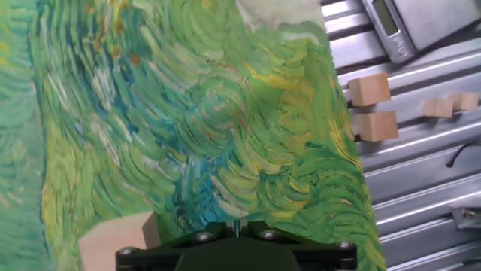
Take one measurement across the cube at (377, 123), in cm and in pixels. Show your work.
Physical span ≈ 3.0 cm
Edge pixels: (376, 113), (379, 141)
Apparent span = √((379 − 376)² + (141 − 113)²) = 28 px
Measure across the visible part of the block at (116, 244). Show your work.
Physical span ≈ 7.5 cm
Edge pixels: (80, 252), (157, 235)
Apparent span = √((157 − 80)² + (252 − 235)²) = 79 px
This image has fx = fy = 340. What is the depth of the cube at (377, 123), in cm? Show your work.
Depth = focal length × physical span / apparent span = 340 × 3.0 / 28 = 36.4 cm
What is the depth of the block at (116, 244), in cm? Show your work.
Depth = focal length × physical span / apparent span = 340 × 7.5 / 79 = 32.3 cm
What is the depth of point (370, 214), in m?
0.398
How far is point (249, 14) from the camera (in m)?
0.377
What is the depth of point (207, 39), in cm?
37.5
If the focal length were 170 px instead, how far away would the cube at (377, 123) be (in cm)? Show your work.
Depth = focal length × physical span / apparent span = 170 × 3.0 / 28 = 18.2 cm
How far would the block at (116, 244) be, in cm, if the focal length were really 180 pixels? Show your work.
Depth = focal length × physical span / apparent span = 180 × 7.5 / 79 = 17.1 cm
